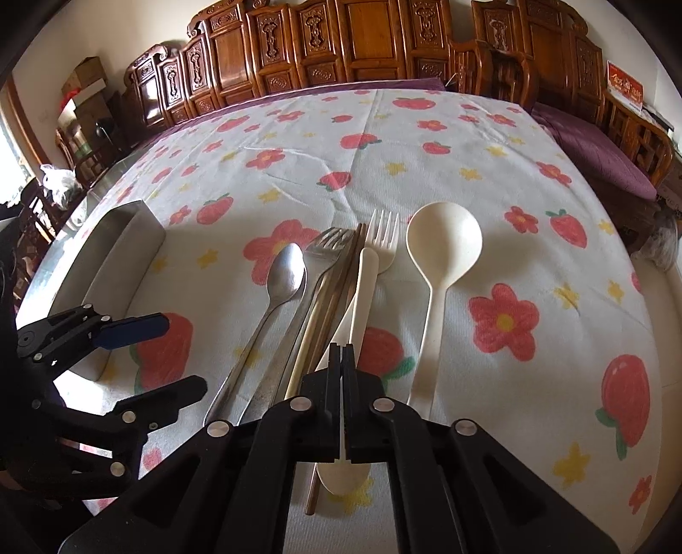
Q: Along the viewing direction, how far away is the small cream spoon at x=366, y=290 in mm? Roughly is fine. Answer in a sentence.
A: Relative to the camera, the small cream spoon at x=366, y=290 sits at a depth of 167 millimeters.
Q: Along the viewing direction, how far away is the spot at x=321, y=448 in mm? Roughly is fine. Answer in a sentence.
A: Relative to the camera, the spot at x=321, y=448 sits at a depth of 67 millimeters.
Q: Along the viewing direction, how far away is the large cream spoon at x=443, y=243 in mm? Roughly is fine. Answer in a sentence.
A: Relative to the camera, the large cream spoon at x=443, y=243 sits at a depth of 174 millimeters.
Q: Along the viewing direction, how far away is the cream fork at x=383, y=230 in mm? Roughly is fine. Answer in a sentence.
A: Relative to the camera, the cream fork at x=383, y=230 sits at a depth of 199 millimeters.
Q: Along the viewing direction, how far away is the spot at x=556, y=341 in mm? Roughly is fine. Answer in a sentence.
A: Relative to the camera, the spot at x=556, y=341 sits at a depth of 131 millimeters.
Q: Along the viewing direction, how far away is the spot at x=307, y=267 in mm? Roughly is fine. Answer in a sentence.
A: Relative to the camera, the spot at x=307, y=267 sits at a depth of 182 millimeters.
